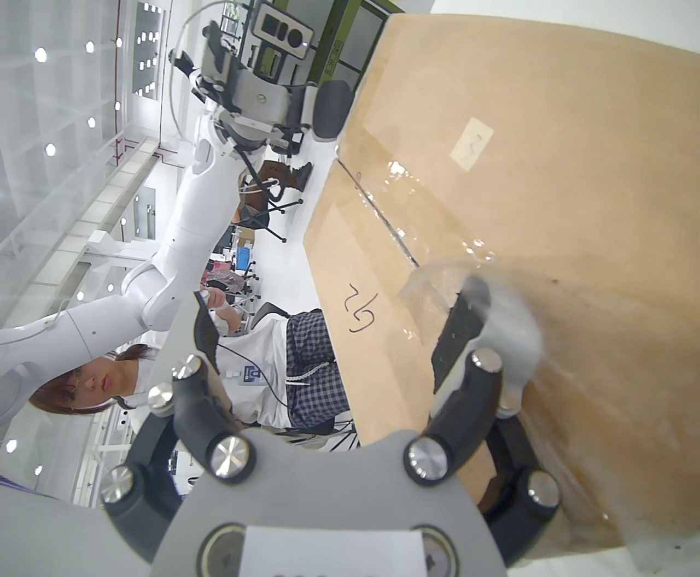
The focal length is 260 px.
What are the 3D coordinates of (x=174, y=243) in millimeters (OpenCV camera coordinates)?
(-255, -57, 399)

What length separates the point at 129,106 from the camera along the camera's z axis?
4.86m

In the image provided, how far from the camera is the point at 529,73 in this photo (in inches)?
3.85

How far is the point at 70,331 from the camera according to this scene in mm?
360

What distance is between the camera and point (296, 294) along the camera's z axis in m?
2.47

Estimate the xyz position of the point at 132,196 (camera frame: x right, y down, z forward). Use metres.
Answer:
(-4.090, -1.671, 5.010)

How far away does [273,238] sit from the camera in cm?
342.4

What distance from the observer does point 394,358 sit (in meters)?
0.16

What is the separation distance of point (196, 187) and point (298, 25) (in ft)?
0.79

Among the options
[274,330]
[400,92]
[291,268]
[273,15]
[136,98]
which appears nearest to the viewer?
[400,92]

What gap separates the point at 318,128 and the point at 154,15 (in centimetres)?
686.8

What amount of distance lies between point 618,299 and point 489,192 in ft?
0.21

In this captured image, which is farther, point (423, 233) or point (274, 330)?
point (274, 330)

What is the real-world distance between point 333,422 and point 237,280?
10.719 feet

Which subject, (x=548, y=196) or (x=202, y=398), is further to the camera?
(x=548, y=196)

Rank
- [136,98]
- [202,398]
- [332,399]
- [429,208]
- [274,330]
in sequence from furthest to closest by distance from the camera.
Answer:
[136,98] → [274,330] → [332,399] → [429,208] → [202,398]

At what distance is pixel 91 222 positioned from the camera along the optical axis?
4565mm

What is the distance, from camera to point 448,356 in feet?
0.30

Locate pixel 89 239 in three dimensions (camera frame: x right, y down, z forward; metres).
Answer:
(-4.418, -0.741, 4.418)

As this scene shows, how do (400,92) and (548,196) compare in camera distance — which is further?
(400,92)

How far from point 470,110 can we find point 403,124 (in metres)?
0.06

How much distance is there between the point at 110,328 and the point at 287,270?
2400 millimetres

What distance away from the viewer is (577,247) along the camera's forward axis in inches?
3.08
